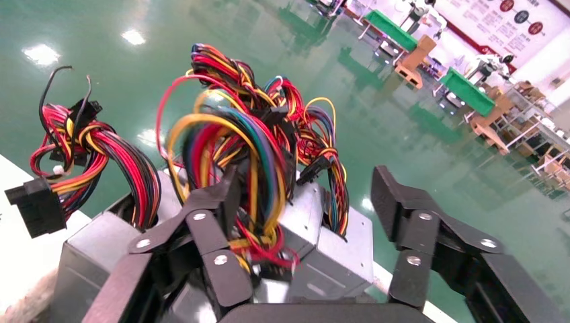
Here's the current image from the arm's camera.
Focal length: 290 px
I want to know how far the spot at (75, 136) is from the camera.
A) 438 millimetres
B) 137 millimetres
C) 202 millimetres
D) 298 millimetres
C) 202 millimetres
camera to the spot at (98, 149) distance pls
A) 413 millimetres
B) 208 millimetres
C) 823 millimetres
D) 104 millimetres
B) 208 millimetres
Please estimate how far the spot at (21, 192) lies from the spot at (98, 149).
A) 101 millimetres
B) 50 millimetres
B) 50 millimetres
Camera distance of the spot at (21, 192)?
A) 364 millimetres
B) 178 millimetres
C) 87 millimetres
B) 178 millimetres
